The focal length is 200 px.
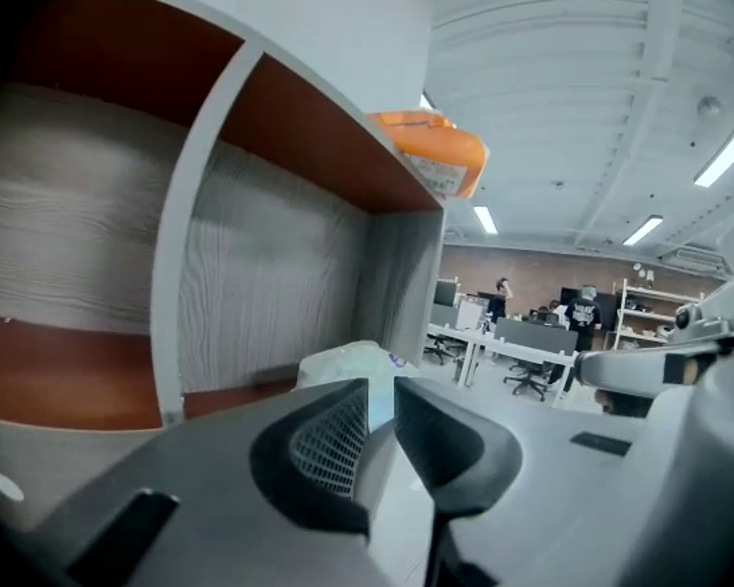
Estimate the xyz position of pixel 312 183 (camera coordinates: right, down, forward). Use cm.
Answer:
(-7.2, -13.9, 23.4)

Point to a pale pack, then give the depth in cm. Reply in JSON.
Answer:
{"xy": [351, 363], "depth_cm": 19.9}

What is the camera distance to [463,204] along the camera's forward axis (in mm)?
3340

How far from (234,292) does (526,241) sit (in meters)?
5.556

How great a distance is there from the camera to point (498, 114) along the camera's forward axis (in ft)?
4.257

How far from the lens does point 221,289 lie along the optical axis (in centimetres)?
18.9

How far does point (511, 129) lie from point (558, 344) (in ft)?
7.573

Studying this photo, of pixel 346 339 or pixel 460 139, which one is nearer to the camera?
pixel 460 139

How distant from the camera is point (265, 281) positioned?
0.224 meters

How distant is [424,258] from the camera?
0.262 m

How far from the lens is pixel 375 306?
0.313 meters

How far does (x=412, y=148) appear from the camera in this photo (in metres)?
0.152

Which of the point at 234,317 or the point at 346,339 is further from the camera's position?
the point at 346,339

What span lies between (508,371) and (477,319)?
211.6cm

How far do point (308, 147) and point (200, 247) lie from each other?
140 millimetres

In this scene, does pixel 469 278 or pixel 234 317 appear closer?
pixel 234 317

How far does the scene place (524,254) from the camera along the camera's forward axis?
4.063m

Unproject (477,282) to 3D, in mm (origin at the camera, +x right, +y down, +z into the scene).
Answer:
(2838, -242, 4753)
